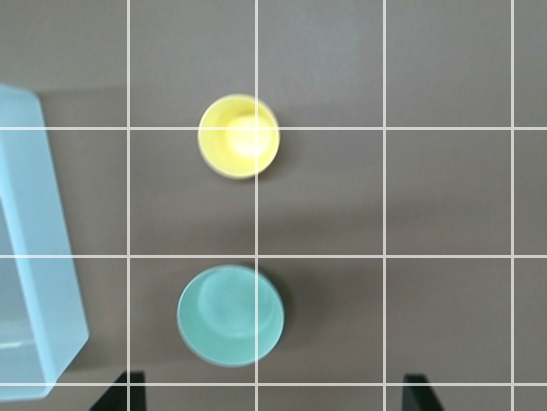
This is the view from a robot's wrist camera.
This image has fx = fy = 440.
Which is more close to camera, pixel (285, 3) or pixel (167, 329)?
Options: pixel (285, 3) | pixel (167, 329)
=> pixel (285, 3)
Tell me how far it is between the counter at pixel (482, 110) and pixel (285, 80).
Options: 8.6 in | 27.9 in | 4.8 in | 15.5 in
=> 8.6 in
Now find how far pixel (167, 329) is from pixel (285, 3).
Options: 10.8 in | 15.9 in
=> 15.9 in
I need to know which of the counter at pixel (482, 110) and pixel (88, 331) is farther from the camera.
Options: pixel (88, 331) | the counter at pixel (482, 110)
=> pixel (88, 331)
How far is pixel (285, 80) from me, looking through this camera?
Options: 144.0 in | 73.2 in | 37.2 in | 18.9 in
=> 18.9 in
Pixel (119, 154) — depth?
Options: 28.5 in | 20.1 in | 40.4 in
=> 20.1 in
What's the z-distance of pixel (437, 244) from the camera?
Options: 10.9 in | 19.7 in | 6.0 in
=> 19.7 in
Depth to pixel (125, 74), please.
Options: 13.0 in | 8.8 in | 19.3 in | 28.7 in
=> 19.3 in
